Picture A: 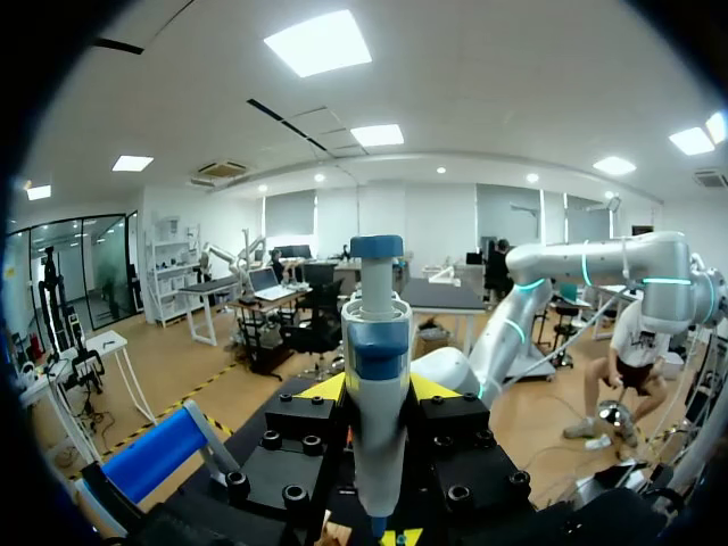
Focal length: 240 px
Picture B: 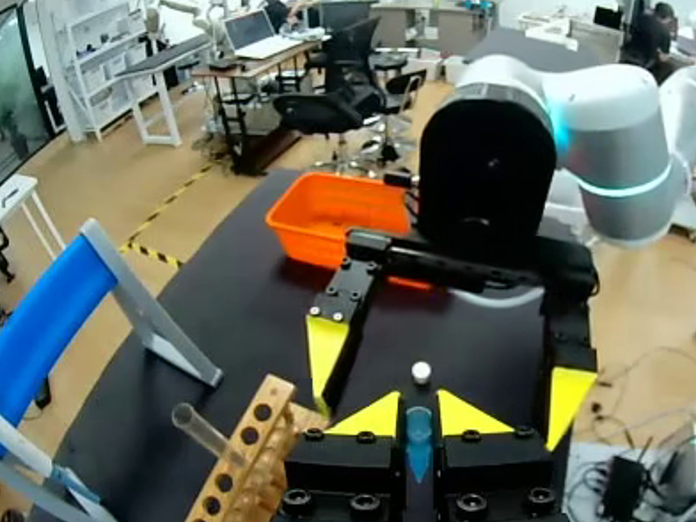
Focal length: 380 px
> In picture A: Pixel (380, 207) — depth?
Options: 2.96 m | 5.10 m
5.10 m
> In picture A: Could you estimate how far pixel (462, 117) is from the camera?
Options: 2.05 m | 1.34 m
2.05 m
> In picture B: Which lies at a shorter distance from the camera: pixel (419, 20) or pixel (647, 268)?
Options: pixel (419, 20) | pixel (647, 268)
pixel (647, 268)
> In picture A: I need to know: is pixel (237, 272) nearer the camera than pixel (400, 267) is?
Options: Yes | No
Yes
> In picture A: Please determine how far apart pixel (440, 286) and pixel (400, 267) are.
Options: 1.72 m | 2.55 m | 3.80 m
1.72 m
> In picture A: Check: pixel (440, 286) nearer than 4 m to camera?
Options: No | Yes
Yes
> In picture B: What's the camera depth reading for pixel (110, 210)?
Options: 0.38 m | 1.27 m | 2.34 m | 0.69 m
2.34 m
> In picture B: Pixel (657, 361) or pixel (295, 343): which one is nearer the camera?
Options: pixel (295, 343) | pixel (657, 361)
pixel (295, 343)
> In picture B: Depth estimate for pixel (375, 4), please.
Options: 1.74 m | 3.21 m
3.21 m
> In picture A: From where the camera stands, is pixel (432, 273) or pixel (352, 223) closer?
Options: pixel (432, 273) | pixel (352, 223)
pixel (432, 273)
